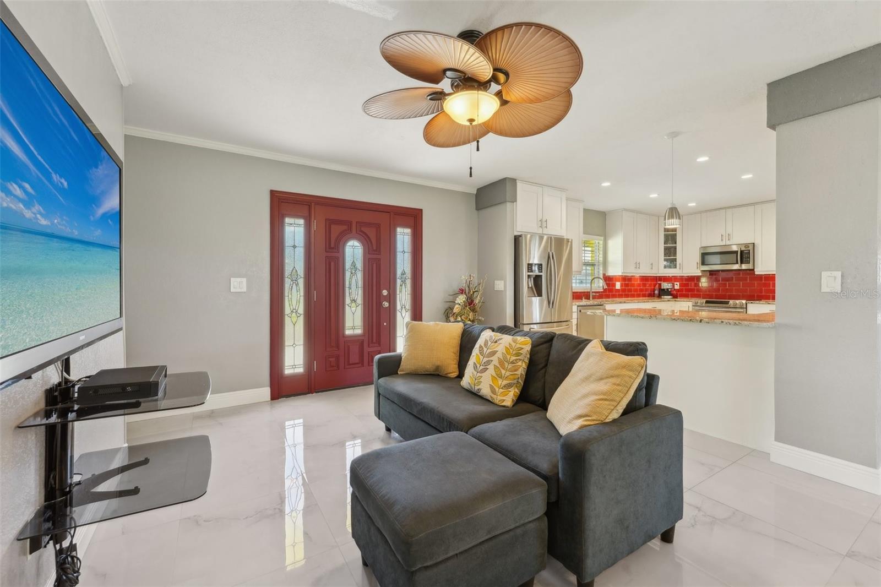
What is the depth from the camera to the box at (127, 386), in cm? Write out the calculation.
Edges: (76, 390), (165, 381)
Actual size across the line of sight ≈ 36.6 cm
Size in pixels = √((165 − 76)² + (390 − 381)²) = 89 px
Focal length ≈ 340 px
Depth = focal length × actual size / size in pixels = 340 × 36.6 / 89 = 139.8 cm
